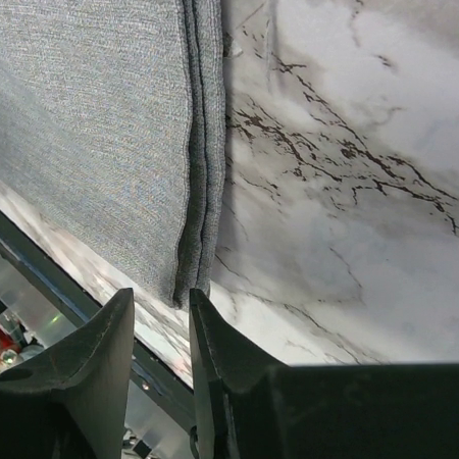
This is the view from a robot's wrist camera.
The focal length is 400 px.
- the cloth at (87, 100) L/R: left
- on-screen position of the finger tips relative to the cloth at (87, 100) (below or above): below
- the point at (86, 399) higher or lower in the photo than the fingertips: lower
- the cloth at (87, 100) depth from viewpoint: 14 cm
